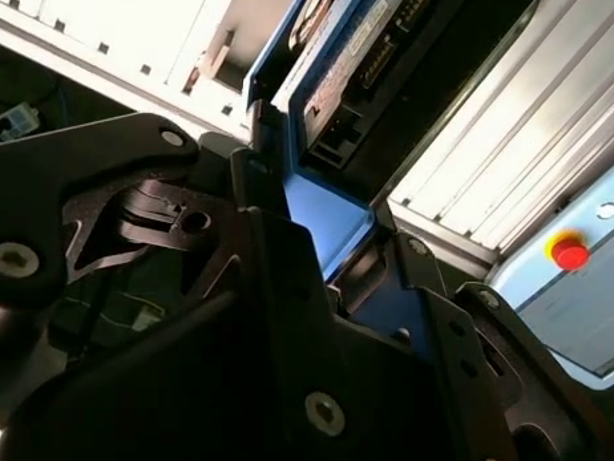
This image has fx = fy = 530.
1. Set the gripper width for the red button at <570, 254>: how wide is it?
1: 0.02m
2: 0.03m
2
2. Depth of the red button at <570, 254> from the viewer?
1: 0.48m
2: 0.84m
1
